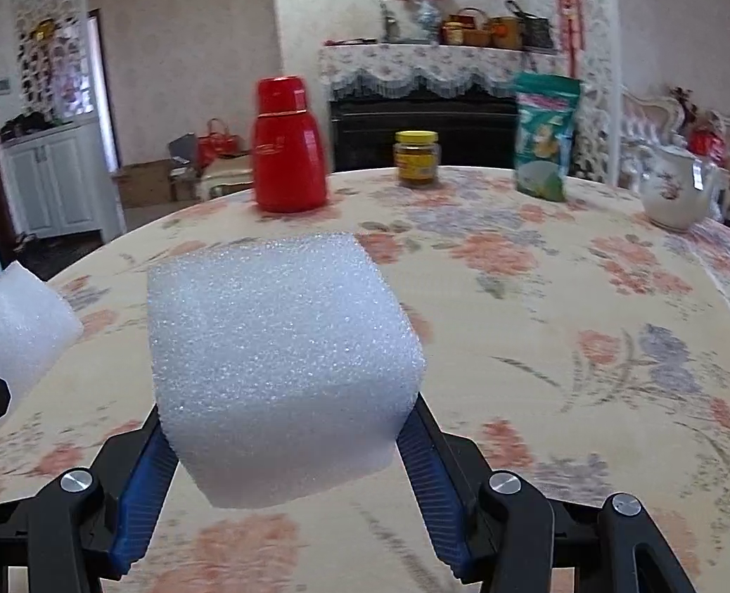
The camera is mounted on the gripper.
Looking at the spot at pixel (404, 572) and the spot at pixel (148, 176), the one further back is the spot at pixel (148, 176).
The depth of the spot at pixel (614, 119) is two hundred one centimetres.
From the lens, the spot at pixel (24, 439) is about twenty-four centimetres away.
Of the spot at pixel (128, 183) and the spot at pixel (219, 296), the camera is farther from the spot at pixel (128, 183).
The distance between the lens and the spot at pixel (588, 453) is twenty-six centimetres.
